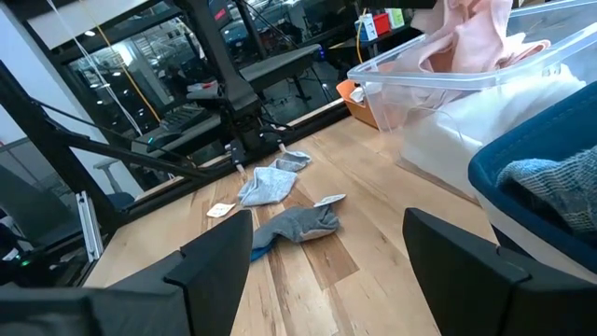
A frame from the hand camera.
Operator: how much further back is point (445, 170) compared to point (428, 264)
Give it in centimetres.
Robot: 25.7 centimetres.
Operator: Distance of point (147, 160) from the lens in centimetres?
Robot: 64.6 centimetres.
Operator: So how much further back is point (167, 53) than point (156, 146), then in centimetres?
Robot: 239.1 centimetres.
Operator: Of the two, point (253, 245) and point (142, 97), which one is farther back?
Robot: Point (142, 97).
